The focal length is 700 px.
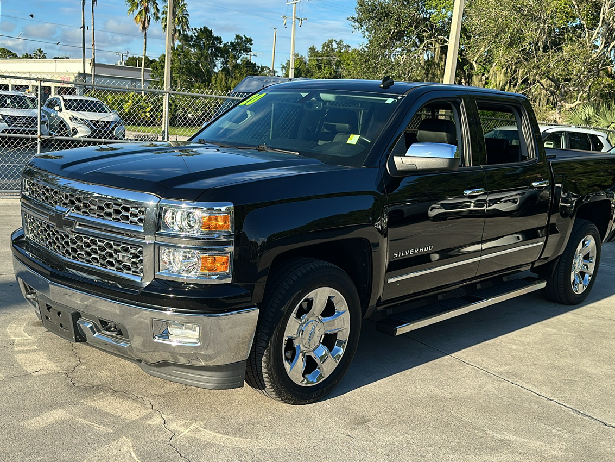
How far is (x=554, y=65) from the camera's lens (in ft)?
80.4

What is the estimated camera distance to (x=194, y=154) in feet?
14.4

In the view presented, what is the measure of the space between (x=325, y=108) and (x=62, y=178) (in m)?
1.95

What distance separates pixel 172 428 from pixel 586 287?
4.78 metres

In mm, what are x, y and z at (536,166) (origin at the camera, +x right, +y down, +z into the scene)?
(1913, -543, 5817)

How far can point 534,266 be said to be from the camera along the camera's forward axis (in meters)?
6.16

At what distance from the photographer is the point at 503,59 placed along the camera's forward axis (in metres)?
25.5

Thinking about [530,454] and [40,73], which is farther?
[40,73]

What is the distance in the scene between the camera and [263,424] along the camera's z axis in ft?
12.7

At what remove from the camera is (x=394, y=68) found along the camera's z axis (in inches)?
1412

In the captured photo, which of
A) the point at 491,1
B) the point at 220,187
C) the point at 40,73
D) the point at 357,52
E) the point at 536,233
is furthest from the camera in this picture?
the point at 40,73

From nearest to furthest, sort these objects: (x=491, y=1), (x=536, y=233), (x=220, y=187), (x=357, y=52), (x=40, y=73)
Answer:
1. (x=220, y=187)
2. (x=536, y=233)
3. (x=491, y=1)
4. (x=357, y=52)
5. (x=40, y=73)

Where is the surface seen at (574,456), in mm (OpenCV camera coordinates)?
(1446, 1218, 3755)

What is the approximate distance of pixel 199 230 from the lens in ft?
11.4

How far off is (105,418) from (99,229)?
1028 millimetres

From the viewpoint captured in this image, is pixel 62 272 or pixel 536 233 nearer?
pixel 62 272

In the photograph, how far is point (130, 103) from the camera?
1395 cm

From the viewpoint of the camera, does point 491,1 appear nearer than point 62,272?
No

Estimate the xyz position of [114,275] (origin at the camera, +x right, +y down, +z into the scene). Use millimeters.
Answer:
(-1017, 236, 3676)

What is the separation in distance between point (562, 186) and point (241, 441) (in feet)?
12.8

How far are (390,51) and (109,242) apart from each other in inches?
1361

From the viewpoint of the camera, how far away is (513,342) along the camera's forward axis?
563 cm

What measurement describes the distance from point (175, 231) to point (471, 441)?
78.4 inches
